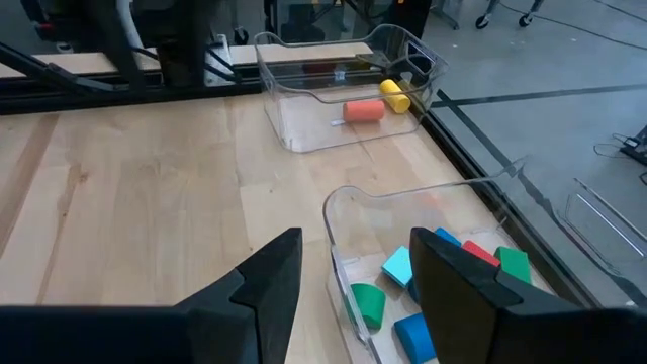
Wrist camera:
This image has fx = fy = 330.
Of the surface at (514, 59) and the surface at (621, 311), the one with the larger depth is the surface at (514, 59).
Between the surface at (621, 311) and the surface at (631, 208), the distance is 7.4ft.
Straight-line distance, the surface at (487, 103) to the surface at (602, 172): 2.6ft.
